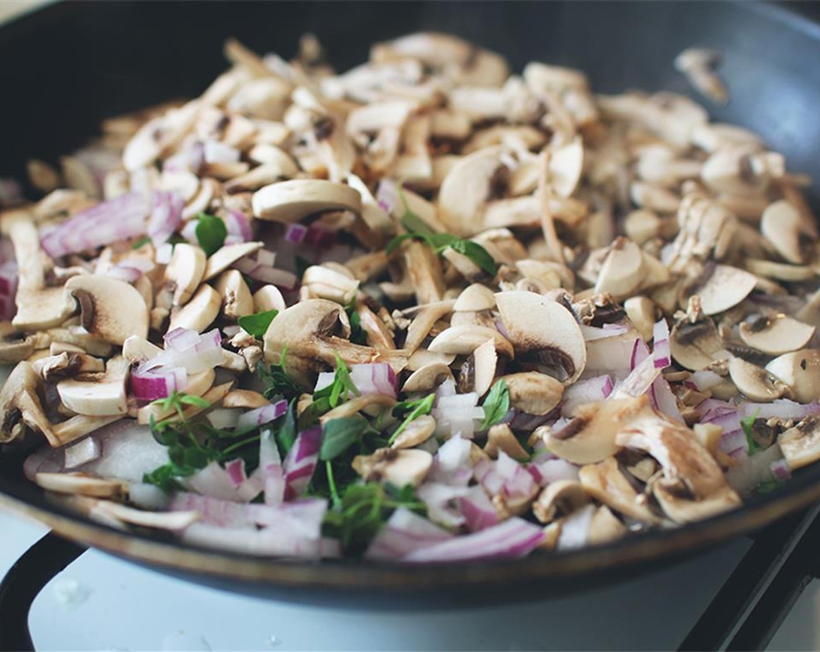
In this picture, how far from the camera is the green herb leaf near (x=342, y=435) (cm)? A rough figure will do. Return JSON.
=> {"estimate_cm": 36}
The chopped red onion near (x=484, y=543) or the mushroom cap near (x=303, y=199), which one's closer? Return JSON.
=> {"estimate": "chopped red onion"}
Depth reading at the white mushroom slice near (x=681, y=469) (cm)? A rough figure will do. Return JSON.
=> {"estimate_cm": 35}
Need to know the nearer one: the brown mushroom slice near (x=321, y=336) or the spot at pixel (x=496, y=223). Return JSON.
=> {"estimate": "brown mushroom slice near (x=321, y=336)"}
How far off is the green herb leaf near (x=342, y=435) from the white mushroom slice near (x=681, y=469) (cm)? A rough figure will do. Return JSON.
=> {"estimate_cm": 9}
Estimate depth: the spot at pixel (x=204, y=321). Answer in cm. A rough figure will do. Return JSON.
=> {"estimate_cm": 40}
